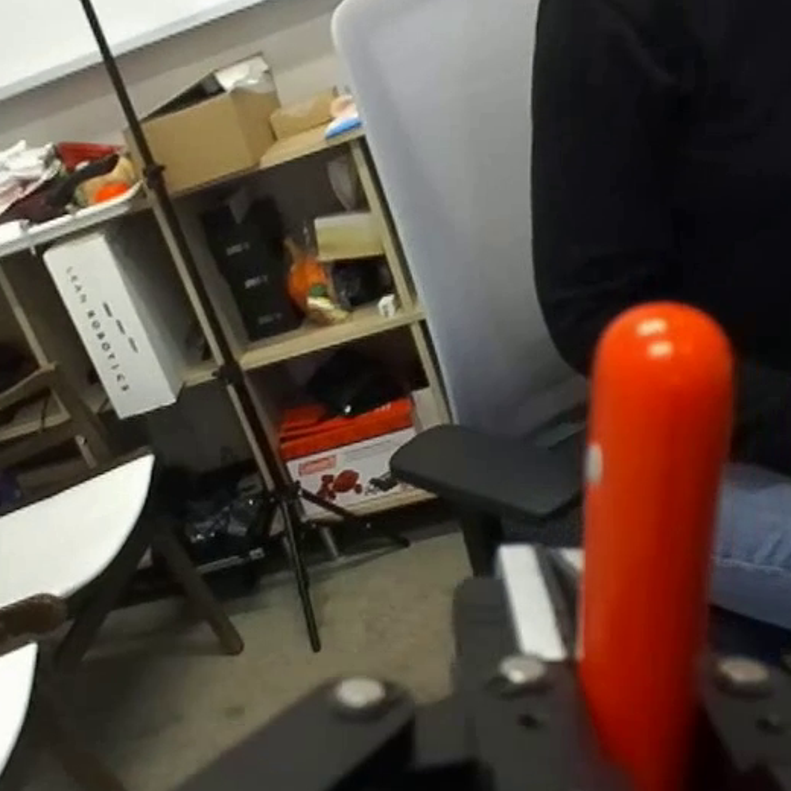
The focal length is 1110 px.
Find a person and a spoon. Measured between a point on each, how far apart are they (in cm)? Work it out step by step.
Person: at (768, 174), depth: about 93.2 cm
Spoon: at (654, 557), depth: about 11.2 cm
Offset in the image plane: about 42.6 cm
Depth offset = 93.2 - 11.2 = 82.0 cm
Straight-line distance = sqrt(offset in the image plane^2 + depth offset^2) = sqrt(42.6^2 + 82.0^2) = 92.4 cm
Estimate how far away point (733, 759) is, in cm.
11.2
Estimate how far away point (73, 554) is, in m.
1.849
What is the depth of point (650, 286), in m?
1.013
